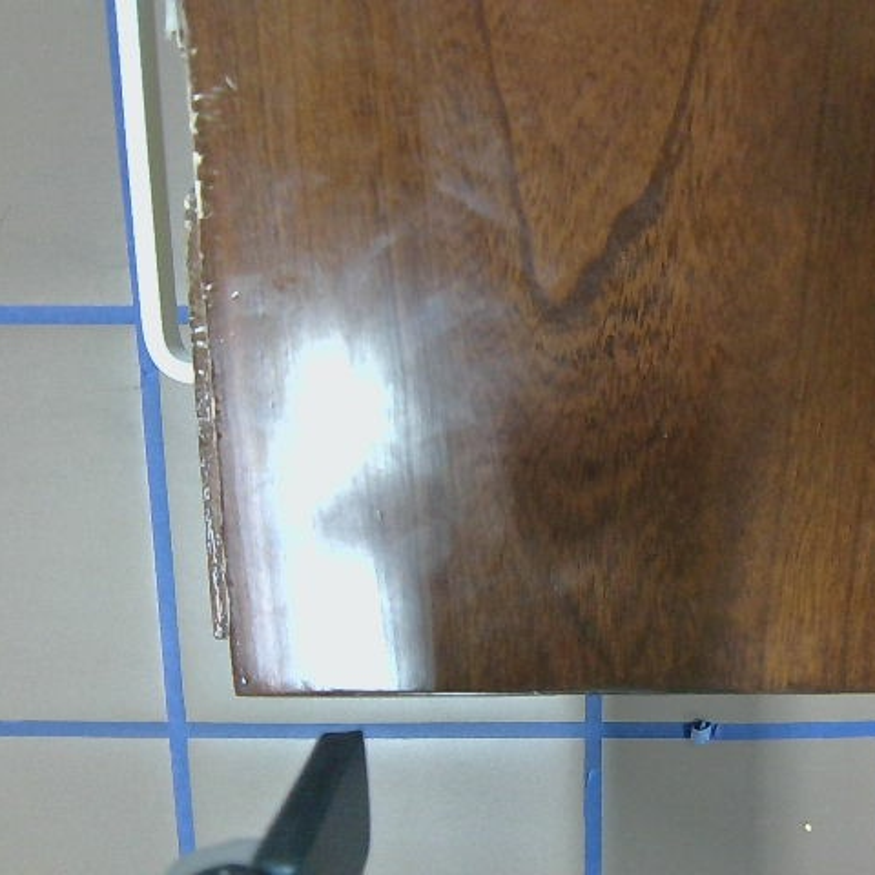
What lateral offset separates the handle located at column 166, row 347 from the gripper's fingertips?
Left: 14.8 cm.

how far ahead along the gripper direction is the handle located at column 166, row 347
14.2 cm.

